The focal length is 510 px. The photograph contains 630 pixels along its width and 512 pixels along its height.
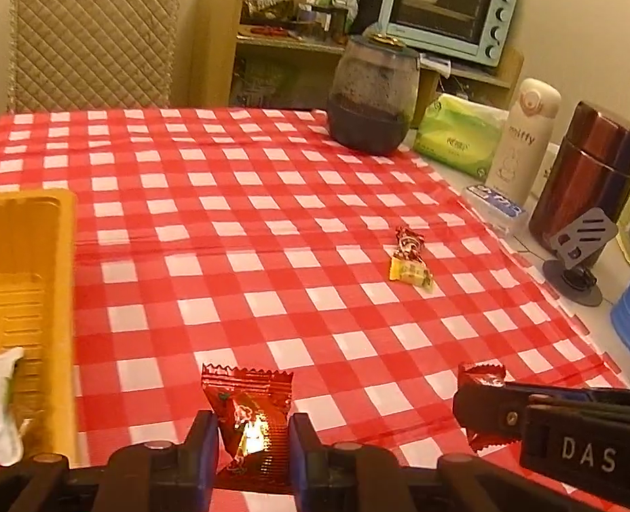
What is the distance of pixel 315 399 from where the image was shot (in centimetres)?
33.6

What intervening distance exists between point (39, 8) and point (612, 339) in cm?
130.7

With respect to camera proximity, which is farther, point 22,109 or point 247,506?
point 22,109

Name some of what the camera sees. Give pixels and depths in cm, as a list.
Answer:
- dark jar [373,100]: 69.1 cm
- red candy [251,424]: 14.6 cm
- padded chair [95,40]: 110.1 cm

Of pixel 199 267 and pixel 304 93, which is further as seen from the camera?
pixel 304 93

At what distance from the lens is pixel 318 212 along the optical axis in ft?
1.80

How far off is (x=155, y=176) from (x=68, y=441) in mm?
397

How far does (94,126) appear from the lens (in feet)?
2.10

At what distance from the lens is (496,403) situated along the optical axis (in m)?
0.18

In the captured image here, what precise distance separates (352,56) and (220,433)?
2.116ft

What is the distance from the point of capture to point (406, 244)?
1.677 feet

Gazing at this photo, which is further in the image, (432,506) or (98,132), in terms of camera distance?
(98,132)

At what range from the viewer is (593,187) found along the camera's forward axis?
56.8 centimetres

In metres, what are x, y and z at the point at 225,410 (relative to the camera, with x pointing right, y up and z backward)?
(-0.027, -0.048, -0.150)

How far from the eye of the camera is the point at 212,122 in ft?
2.37

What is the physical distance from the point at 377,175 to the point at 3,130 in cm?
51.7

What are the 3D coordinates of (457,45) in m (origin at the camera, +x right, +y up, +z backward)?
(0.442, 0.636, -1.399)

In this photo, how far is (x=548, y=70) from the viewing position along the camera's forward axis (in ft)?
4.32
